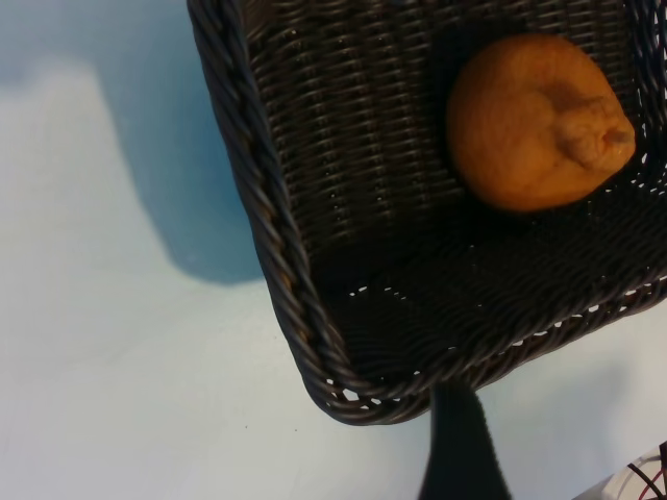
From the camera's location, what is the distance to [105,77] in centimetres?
17.5

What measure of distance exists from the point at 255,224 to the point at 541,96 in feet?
0.380

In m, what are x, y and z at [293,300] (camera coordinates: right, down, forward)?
(-0.013, 0.018, 0.152)

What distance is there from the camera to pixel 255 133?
14.2cm

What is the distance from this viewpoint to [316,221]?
20.6 cm

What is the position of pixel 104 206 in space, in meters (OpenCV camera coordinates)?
(-0.080, -0.010, 0.183)

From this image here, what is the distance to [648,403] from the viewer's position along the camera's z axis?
1.002ft

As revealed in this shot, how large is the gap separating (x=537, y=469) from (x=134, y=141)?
247 mm

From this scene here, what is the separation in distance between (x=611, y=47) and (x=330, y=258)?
0.513ft

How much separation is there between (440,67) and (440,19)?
1.8 cm

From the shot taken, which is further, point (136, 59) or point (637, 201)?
point (637, 201)

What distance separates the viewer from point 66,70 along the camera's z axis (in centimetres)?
17.0

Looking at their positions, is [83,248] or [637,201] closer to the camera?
[83,248]

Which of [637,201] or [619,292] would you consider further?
[637,201]

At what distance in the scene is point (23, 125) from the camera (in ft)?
0.554

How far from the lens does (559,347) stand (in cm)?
18.1

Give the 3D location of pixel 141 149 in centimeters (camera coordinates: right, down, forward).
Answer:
(-6.8, -3.0, 18.4)

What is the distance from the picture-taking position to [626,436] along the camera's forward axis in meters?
0.303

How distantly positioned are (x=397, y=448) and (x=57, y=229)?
0.583 ft

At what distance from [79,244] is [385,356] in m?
0.109

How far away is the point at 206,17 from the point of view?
13.9 centimetres
